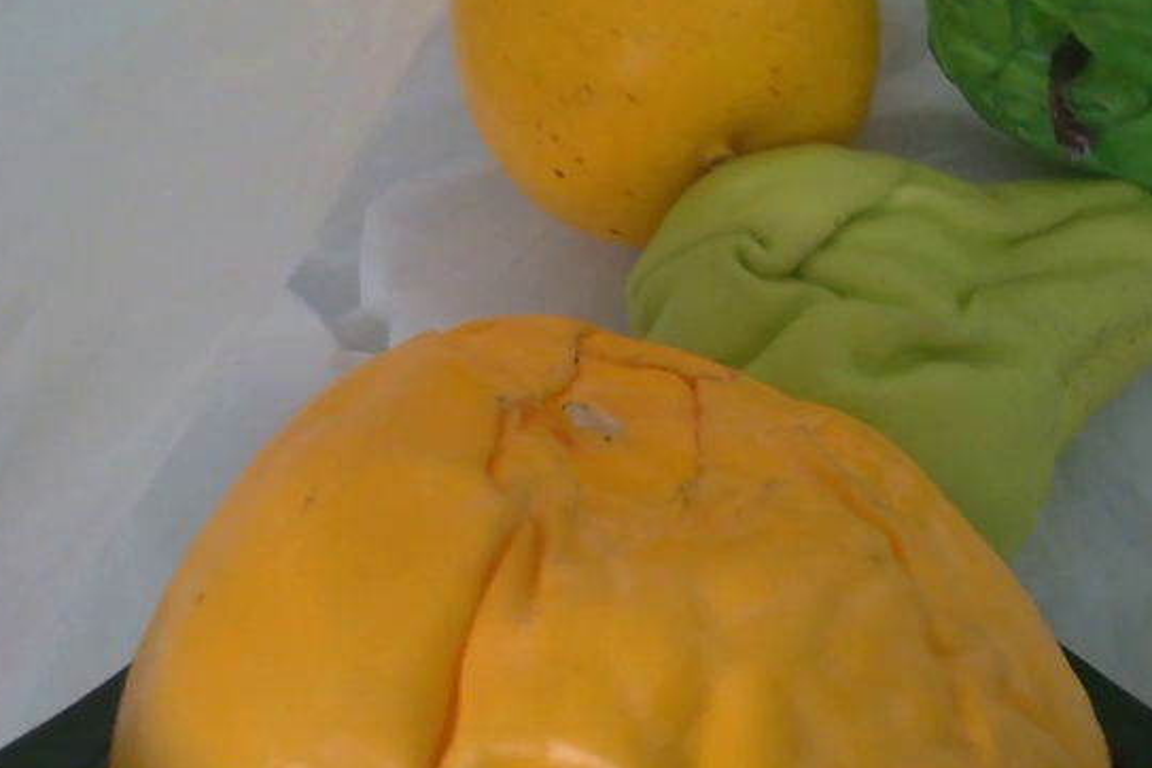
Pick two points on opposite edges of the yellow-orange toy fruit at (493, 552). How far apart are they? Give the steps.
True size ≈ 7.5 cm
Edge pixels: (189, 552), (993, 552)
Size in the image = 993 - 189 = 804 px
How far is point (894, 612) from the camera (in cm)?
7.0
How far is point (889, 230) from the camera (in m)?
0.113
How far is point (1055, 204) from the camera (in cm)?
11.9
